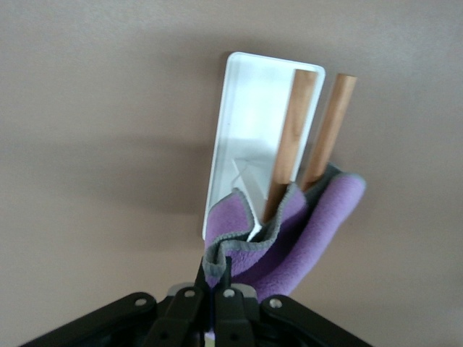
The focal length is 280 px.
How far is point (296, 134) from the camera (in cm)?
19.5
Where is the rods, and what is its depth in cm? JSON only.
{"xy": [294, 144], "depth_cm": 19.8}
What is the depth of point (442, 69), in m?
0.324
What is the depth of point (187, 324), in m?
0.092
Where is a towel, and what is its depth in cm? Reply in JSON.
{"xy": [303, 231], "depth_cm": 21.1}
